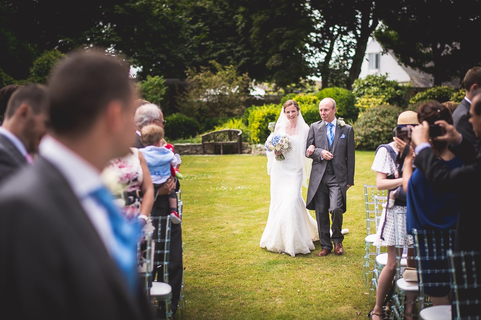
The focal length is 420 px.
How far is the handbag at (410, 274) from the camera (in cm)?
383.8
